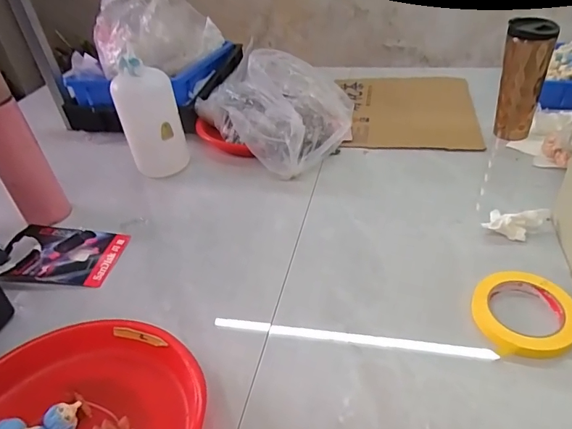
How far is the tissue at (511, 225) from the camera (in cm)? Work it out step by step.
Edge pixels: (481, 223), (544, 222)
Actual size: about 8.6 cm
Size in the image = sqrt((544 - 481)^2 + (223 - 222)^2) = 63 px
Focal length: about 440 px
Depth = focal length * actual size / size in the image = 440 * 8.6 / 63 = 60.1 cm
